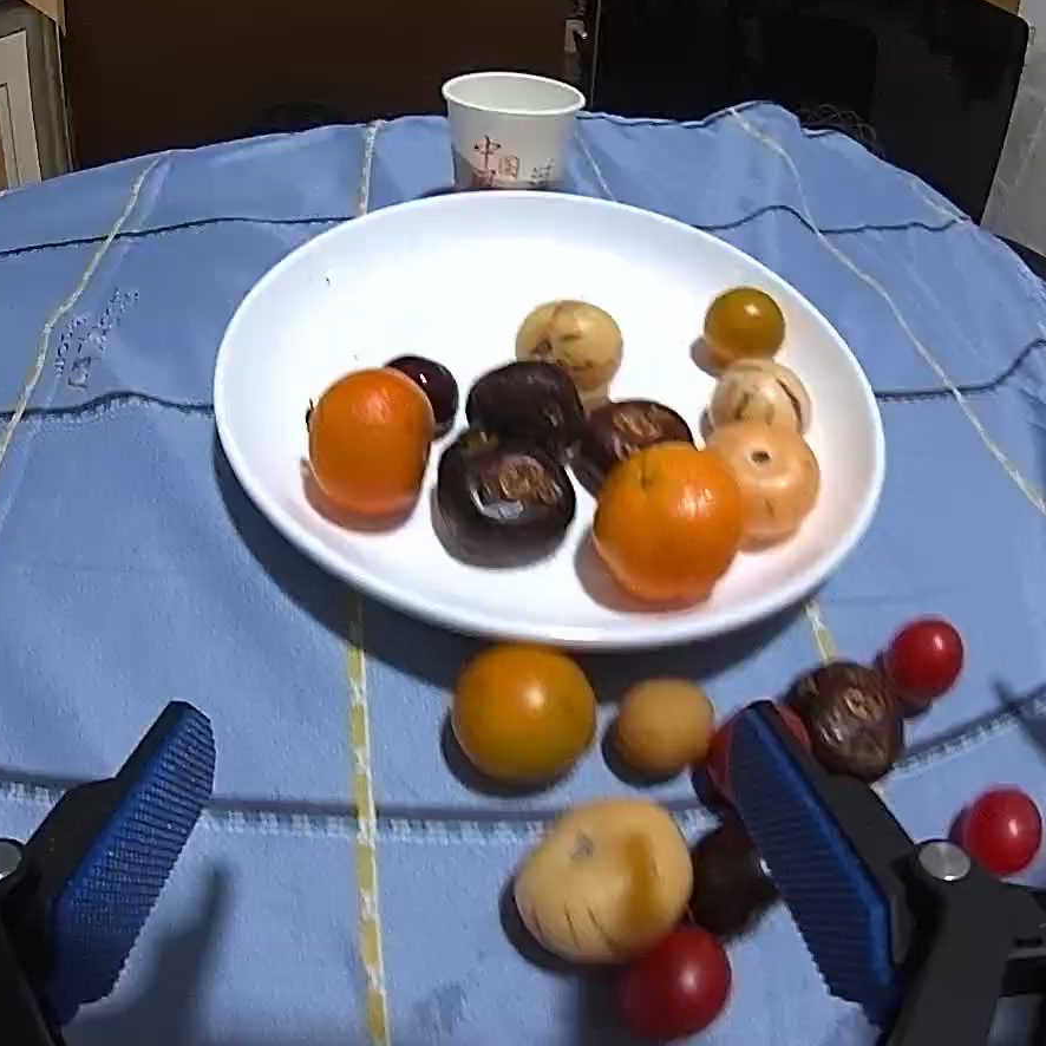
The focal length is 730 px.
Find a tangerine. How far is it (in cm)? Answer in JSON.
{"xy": [666, 528], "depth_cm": 19.9}
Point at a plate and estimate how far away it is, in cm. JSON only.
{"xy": [443, 278], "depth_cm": 33.0}
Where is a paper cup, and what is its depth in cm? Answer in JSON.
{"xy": [509, 123], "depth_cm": 31.2}
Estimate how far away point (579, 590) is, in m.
0.225
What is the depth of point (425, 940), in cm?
16.5
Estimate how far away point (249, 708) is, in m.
0.203
